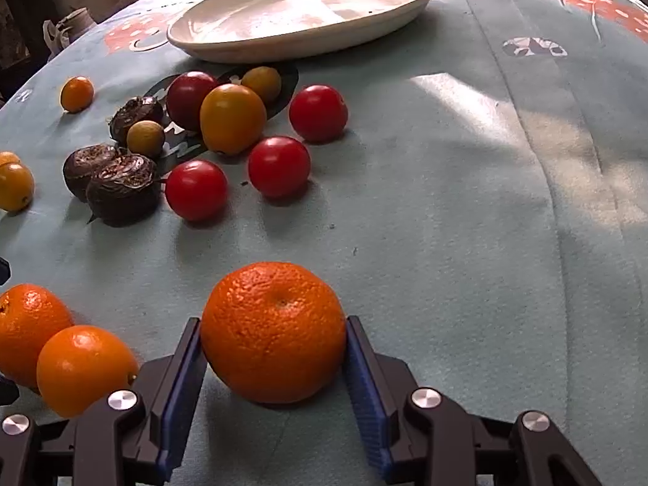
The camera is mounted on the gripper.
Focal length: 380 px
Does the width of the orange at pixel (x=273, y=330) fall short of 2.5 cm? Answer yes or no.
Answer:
No.
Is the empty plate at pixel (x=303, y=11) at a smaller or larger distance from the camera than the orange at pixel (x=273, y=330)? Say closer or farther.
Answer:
farther
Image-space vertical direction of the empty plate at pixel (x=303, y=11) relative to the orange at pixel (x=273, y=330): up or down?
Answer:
up
